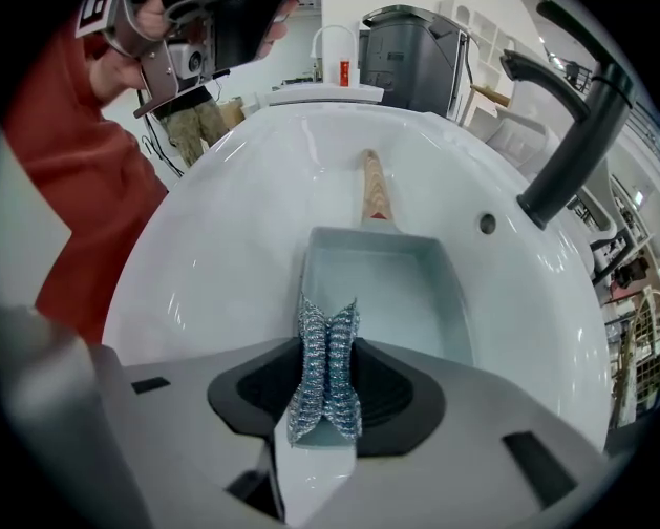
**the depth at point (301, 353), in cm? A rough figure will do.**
9 centimeters

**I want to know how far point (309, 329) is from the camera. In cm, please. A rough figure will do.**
9 centimeters

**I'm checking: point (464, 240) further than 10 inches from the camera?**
No

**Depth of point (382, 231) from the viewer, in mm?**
184 millimeters

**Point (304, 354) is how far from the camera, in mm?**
87 millimeters

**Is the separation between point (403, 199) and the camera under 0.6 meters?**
Yes

